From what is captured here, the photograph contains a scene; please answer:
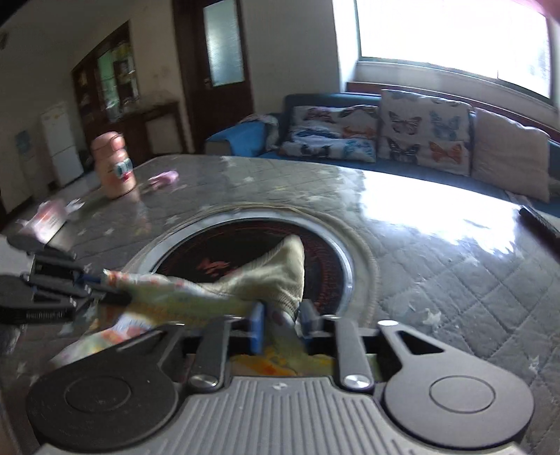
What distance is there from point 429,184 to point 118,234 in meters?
0.579

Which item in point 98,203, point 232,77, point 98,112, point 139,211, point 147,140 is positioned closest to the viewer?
point 139,211

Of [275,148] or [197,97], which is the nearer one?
[275,148]

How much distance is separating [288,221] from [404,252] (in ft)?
0.541

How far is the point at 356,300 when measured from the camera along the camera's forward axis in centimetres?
24.2

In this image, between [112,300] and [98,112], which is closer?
[112,300]

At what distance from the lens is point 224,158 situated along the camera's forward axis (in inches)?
25.44

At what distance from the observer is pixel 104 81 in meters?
3.142

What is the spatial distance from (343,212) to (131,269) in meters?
0.311

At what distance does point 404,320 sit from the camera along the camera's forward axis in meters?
0.213

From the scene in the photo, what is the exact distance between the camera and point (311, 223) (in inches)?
14.15

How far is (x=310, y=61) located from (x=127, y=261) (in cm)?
199.6

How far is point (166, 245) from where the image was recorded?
35.2cm

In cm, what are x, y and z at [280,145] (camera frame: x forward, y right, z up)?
(175.7, 0.4, 68.6)

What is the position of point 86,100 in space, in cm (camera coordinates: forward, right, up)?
(328.0, -361.0, 264.1)

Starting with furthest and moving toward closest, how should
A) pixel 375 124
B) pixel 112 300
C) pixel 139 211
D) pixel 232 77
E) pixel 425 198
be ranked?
pixel 232 77, pixel 375 124, pixel 139 211, pixel 425 198, pixel 112 300

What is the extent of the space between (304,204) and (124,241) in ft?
0.985

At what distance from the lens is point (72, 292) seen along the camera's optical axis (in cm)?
16.9

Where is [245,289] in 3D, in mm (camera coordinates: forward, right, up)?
(173, -23, -32)

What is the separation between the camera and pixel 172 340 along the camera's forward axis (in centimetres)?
7.4

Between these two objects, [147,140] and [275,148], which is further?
[147,140]

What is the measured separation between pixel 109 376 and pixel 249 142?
65.38 inches

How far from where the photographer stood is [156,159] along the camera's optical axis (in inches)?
29.55
